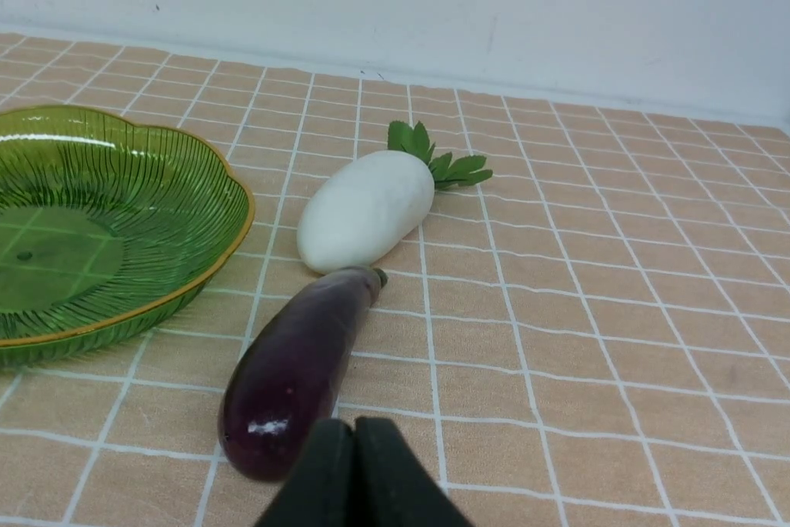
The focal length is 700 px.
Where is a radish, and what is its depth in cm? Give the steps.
Pixel: (368, 205)
Endpoints: (357, 159), (410, 231)
Span in pixels = sqrt((410 - 357)**2 + (231 - 159)**2) = 89 px
True span ~ 5.6 cm
Depth = focal length * true span / span in pixels = 700 * 5.6 / 89 = 44.0 cm
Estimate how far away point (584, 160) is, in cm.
61.1
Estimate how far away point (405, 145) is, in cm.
52.3
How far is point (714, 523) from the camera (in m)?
0.294
